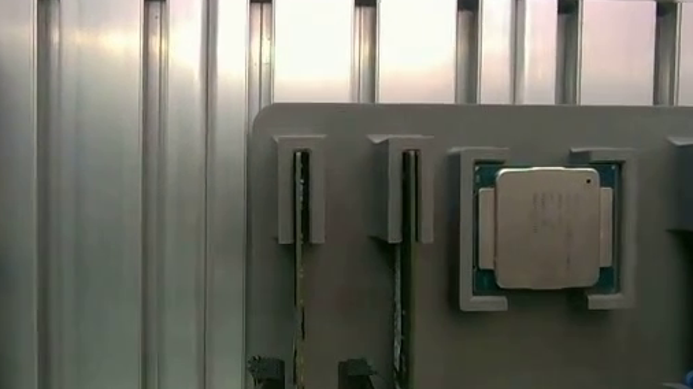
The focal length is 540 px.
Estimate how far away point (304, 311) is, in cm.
19.9
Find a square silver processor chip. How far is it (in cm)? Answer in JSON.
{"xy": [547, 207], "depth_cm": 18.9}
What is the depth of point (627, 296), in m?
0.19
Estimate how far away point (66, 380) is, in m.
0.21
